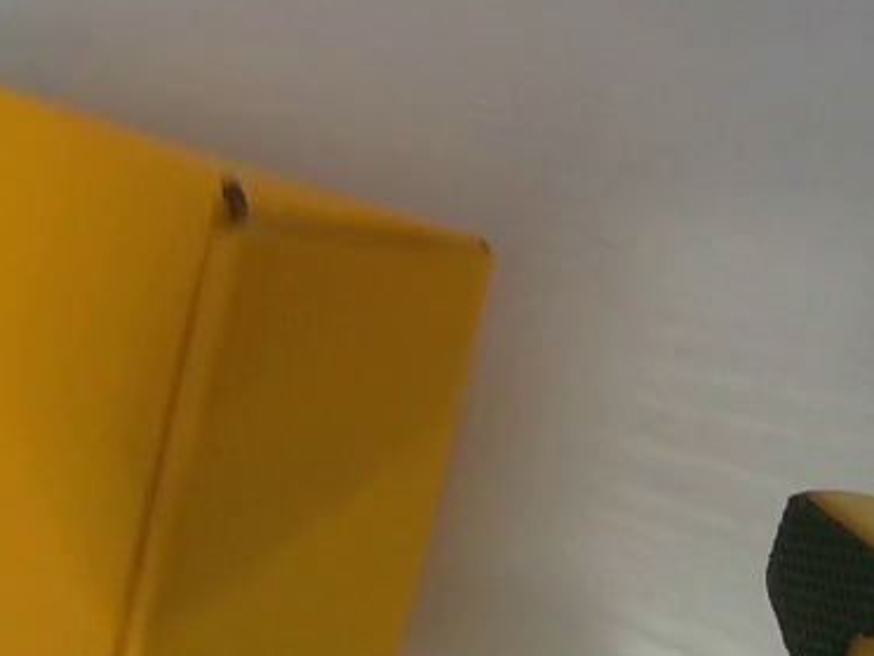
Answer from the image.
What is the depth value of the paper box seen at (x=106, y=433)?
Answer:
12.5 cm
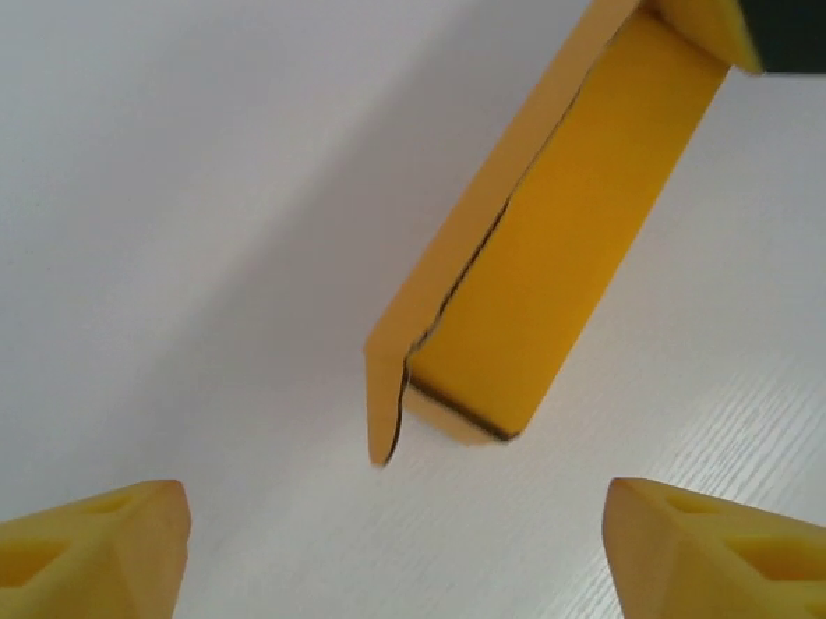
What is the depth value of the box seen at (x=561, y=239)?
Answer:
15.5 cm
